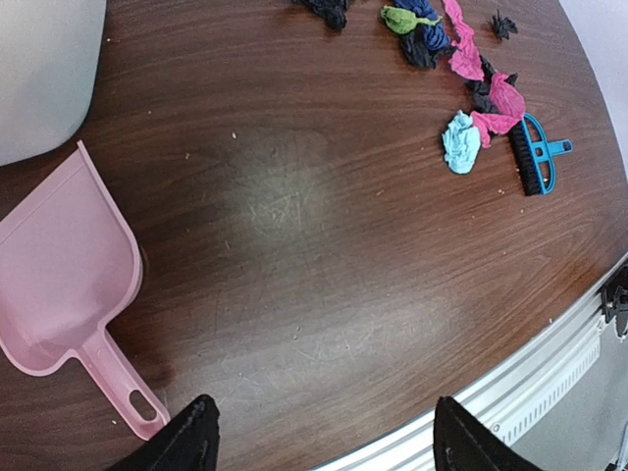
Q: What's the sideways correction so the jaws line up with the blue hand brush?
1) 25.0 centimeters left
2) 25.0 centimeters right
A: 2) 25.0 centimeters right
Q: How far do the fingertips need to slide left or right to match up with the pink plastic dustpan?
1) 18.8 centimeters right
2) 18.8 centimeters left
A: 2) 18.8 centimeters left
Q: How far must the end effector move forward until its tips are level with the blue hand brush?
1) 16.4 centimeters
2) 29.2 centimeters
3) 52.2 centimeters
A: 2) 29.2 centimeters
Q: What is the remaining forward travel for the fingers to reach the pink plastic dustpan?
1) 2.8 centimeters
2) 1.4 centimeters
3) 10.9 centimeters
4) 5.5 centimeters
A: 3) 10.9 centimeters
